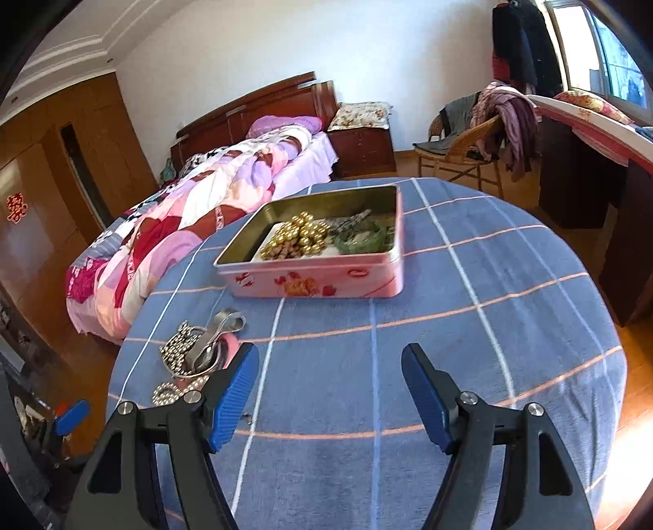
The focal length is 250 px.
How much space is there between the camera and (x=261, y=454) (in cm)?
13.8

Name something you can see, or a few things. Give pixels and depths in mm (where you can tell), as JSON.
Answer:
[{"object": "dark wood desk", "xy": [580, 179]}, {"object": "rectangular pink tin", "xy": [319, 278], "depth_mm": 224}, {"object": "bright daylight window", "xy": [605, 54]}]

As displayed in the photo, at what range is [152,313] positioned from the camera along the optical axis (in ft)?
0.948

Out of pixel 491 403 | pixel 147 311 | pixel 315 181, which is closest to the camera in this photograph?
pixel 491 403

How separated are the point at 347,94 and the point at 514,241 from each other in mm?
2320

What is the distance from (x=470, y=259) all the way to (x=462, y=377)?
128 mm

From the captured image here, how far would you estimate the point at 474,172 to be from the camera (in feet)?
4.240

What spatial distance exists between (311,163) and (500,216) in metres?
1.400

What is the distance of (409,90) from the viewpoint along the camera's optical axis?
5.551 ft

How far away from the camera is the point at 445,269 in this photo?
0.225m

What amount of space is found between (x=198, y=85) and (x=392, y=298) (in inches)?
121.80

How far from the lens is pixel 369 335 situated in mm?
195

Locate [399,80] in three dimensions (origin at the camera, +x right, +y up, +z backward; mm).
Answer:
(627, 1797, -1643)

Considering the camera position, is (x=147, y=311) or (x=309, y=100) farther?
(x=309, y=100)

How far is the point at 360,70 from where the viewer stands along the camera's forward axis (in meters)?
1.646

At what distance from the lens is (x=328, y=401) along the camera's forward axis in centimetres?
16.2

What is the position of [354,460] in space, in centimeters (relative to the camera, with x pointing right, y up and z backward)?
(1.5, -11.0, -12.4)

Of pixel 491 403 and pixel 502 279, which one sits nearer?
pixel 491 403
